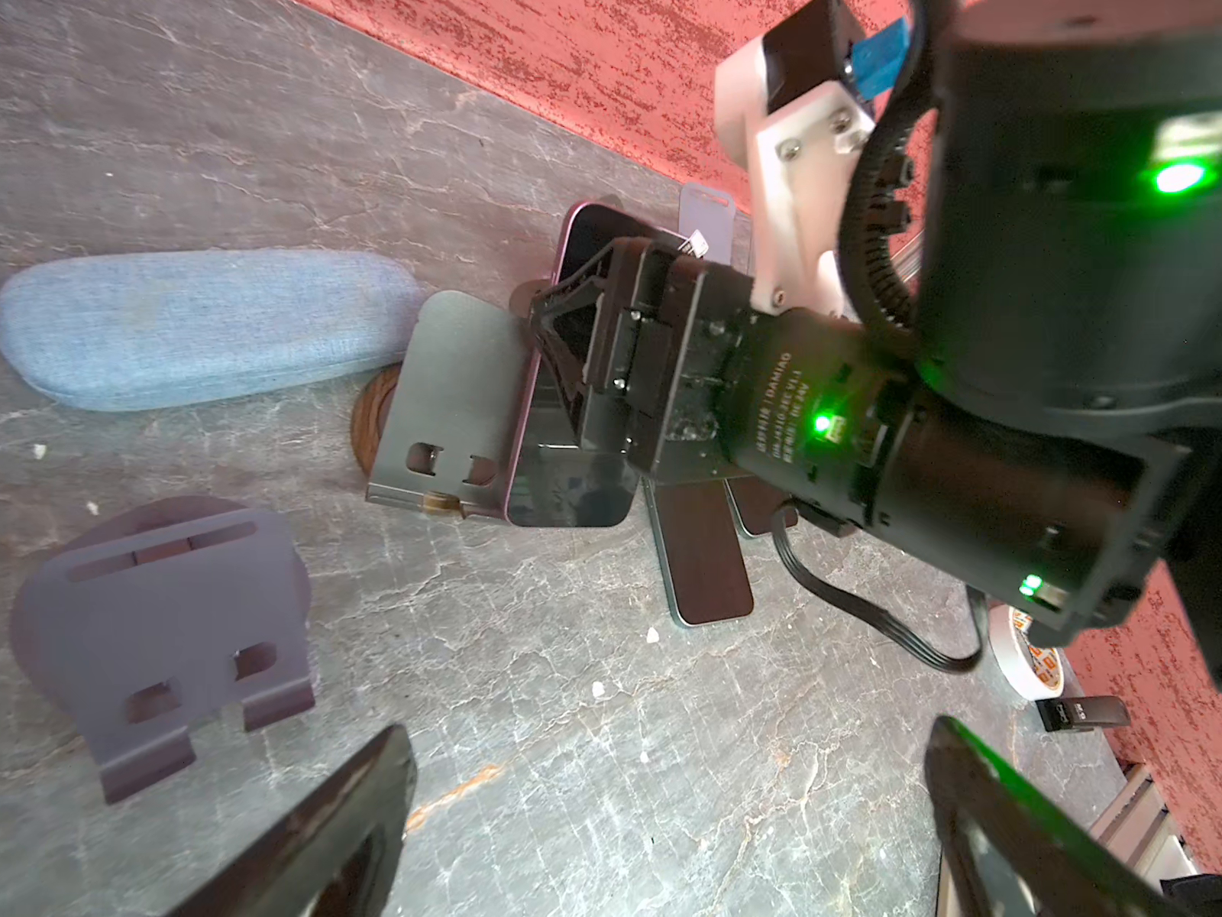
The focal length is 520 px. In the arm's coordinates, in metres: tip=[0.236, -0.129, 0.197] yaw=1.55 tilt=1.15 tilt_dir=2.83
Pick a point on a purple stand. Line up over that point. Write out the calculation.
Purple stand: at (165, 635)
Where the gripper would land: (427, 801)
Error right in the image ~ -0.101 m
Error up in the image ~ 0.039 m
Image right, in the arm's axes = (cos(yaw), sin(yaw)) = (cos(1.55), sin(1.55)) = (0.021, 1.000)
Image up, in the arm's axes = (-sin(yaw), cos(yaw)) = (-1.000, 0.021)
Move = error right * image right + error up * image up = -0.101 * (0.021, 1.000) + 0.039 * (-1.000, 0.021) = (-0.041, -0.100) m
Target = tip + move = (0.236, -0.129) + (-0.041, -0.100) = (0.195, -0.229) m
Distance to move = sqrt((-0.041)**2 + (-0.100)**2) = 0.108 m
Lined up before moving (within 0.02 m)? 0.108 >= 0.02, so no
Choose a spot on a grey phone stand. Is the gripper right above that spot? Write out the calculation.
Grey phone stand: at (451, 388)
Where the gripper would land: (427, 801)
Error right in the image ~ -0.041 m (as if seen from straight overhead; perspective puts the point's pixel right of the landing spot)
Error up in the image ~ 0.153 m
Image right, in the arm's axes = (cos(yaw), sin(yaw)) = (cos(1.55), sin(1.55)) = (0.021, 1.000)
Image up, in the arm's axes = (-sin(yaw), cos(yaw)) = (-1.000, 0.021)
Move = error right * image right + error up * image up = -0.041 * (0.021, 1.000) + 0.153 * (-1.000, 0.021) = (-0.154, -0.038) m
Target = tip + move = (0.236, -0.129) + (-0.154, -0.038) = (0.082, -0.167) m
Distance to move = sqrt((-0.154)**2 + (-0.038)**2) = 0.159 m
Lined up (within 0.02 m)? 0.159 >= 0.02, so no
